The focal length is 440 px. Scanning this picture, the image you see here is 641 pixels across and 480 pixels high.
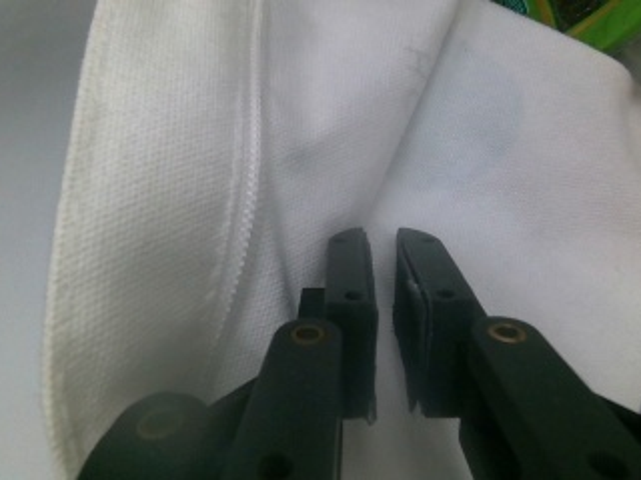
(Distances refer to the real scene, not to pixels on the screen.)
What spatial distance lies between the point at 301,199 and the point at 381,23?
4.8 cm

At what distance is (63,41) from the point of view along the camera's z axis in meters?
0.210

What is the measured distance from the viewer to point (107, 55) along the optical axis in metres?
0.080

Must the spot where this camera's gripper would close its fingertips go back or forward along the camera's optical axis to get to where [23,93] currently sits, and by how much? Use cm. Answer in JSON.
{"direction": "forward", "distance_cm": 8.7}

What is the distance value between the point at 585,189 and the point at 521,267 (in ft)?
0.082

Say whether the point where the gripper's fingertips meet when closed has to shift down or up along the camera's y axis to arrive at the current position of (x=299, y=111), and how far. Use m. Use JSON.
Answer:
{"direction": "up", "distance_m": 0.033}

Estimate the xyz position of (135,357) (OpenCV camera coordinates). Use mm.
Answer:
(-30, 19, 72)

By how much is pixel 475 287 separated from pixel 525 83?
0.192 ft

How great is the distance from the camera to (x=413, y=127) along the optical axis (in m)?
0.123

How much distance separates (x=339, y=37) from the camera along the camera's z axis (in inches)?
3.83

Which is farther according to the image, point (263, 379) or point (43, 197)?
point (43, 197)

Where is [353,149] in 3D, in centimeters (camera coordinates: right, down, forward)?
(0.8, -2.0, 9.7)

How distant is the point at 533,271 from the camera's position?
0.104m

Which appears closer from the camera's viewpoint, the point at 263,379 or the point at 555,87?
the point at 263,379

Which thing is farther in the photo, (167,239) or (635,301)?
(635,301)

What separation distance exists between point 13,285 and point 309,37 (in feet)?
0.442

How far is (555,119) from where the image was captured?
113 mm

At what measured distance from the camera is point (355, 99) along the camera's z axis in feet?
0.313

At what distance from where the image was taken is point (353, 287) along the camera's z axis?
0.262 feet

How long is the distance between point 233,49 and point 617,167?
9.5 cm

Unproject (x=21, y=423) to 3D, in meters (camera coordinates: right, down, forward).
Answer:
(-0.090, 0.055, 0.134)

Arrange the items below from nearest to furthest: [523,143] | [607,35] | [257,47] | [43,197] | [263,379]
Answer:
[263,379], [257,47], [523,143], [607,35], [43,197]

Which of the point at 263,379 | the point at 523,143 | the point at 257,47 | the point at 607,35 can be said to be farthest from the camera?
the point at 607,35

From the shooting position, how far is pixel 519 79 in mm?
117

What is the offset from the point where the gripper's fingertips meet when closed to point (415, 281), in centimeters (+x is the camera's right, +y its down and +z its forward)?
(0.4, 0.1, -3.0)

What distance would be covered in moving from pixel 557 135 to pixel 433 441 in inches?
3.26

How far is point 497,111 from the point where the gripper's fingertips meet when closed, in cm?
5.4
